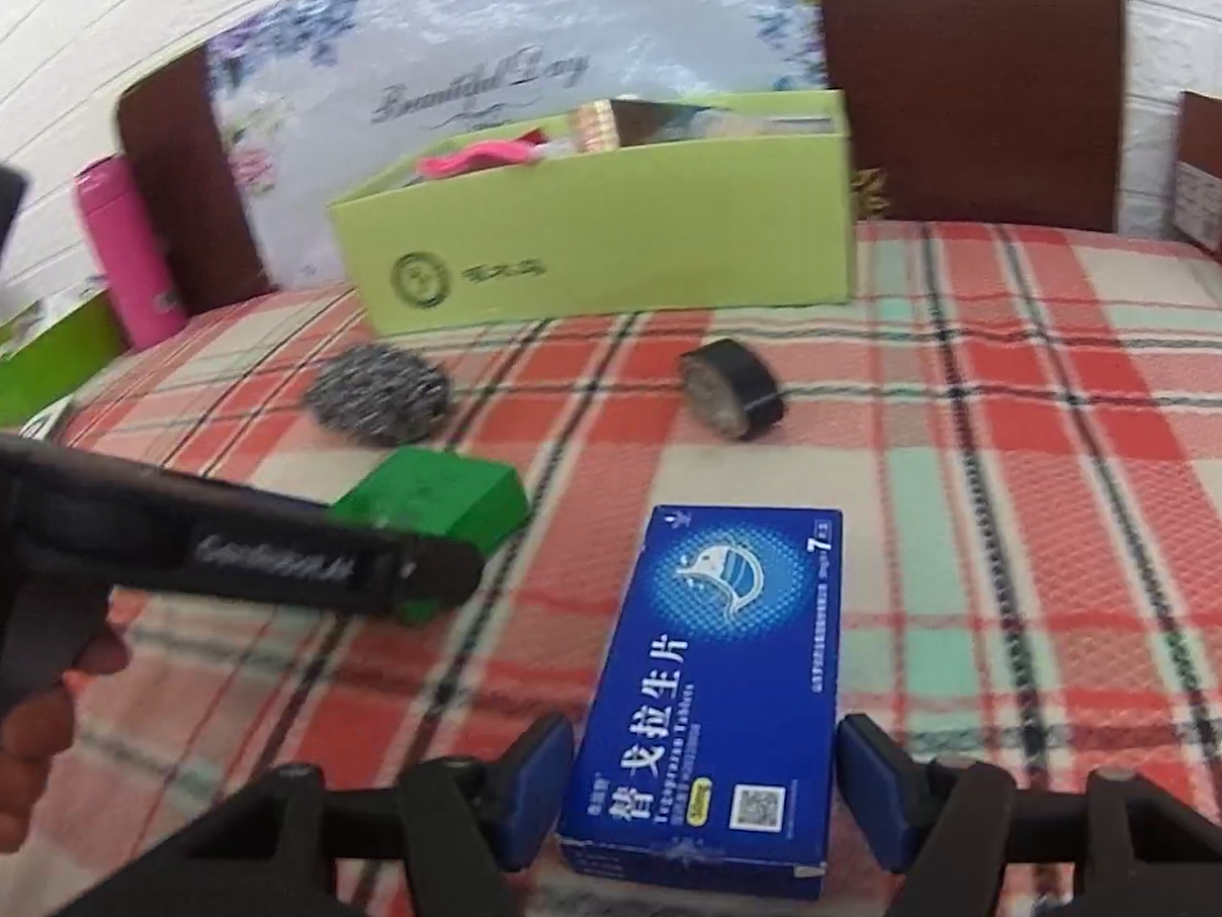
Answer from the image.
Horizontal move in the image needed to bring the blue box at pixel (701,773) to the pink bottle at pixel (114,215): left.
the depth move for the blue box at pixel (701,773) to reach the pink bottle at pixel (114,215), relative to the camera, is farther
